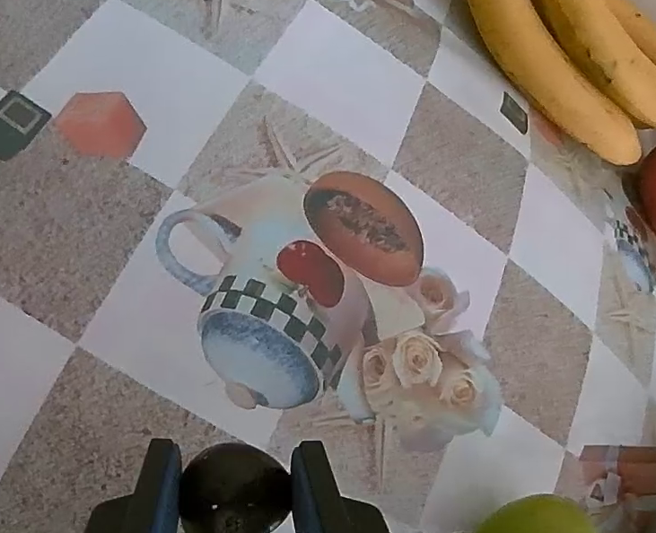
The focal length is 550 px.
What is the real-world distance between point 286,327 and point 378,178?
74mm

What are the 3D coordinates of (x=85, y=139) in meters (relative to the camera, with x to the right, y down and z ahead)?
(-0.078, -0.043, 0.166)

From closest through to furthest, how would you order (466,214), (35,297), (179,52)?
(35,297) → (179,52) → (466,214)

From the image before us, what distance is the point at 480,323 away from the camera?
0.715ft

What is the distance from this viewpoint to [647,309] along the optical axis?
287mm

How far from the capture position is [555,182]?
0.895 ft

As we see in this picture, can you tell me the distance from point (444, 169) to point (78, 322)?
16.1 centimetres

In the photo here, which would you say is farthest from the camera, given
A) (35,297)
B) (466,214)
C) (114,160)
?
(466,214)

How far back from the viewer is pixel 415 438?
189 mm

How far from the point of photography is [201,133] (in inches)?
7.34

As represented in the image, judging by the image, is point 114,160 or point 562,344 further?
point 562,344

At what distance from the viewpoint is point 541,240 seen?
0.251 meters

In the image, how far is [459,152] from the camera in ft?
0.794

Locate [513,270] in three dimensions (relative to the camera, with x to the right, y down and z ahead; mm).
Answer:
(83, 1, 235)

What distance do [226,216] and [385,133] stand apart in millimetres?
83

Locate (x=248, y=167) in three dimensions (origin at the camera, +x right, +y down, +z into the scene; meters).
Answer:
(-0.027, -0.035, 0.191)

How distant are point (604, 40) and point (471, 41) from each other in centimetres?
7.6

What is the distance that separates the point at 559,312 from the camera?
0.796 ft

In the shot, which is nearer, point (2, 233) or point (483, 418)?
point (2, 233)

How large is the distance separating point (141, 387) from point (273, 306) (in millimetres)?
50

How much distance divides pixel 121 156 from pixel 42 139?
0.027 metres

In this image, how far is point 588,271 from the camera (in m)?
0.264

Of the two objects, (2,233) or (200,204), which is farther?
(200,204)
